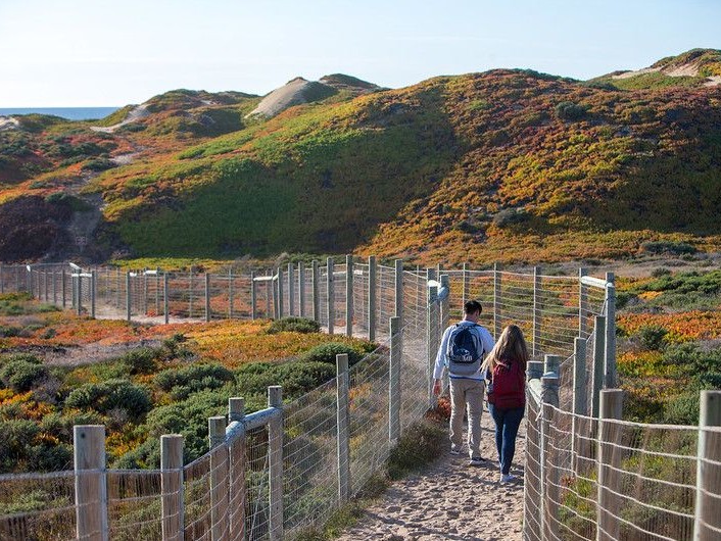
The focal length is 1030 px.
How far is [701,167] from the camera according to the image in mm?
55990

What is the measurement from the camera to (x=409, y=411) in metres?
11.6

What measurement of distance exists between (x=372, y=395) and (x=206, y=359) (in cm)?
773

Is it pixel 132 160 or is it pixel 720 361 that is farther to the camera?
pixel 132 160

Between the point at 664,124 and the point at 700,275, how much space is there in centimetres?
3268

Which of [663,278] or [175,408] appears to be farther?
[663,278]

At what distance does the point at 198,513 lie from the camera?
6.08 meters

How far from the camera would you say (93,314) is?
35.5m

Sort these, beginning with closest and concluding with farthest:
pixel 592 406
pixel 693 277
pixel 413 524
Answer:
pixel 413 524, pixel 592 406, pixel 693 277

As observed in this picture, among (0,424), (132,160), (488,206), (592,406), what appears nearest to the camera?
(592,406)

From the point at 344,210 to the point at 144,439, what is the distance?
49.7 metres

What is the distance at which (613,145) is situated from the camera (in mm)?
58893

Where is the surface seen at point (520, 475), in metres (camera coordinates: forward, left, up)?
(9.59, -1.49, -1.91)

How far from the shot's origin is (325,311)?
25342mm

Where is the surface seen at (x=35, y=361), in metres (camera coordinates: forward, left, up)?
(18.48, 5.84, -1.64)

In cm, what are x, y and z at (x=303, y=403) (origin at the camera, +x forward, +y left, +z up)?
(1010, 56, -131)

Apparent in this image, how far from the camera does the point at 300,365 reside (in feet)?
47.1

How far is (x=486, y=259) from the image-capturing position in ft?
147

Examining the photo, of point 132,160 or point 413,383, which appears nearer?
point 413,383

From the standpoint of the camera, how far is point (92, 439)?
403 centimetres

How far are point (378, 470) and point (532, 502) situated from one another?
326 cm

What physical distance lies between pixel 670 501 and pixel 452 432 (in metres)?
4.83

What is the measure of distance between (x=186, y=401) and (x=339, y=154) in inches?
2202
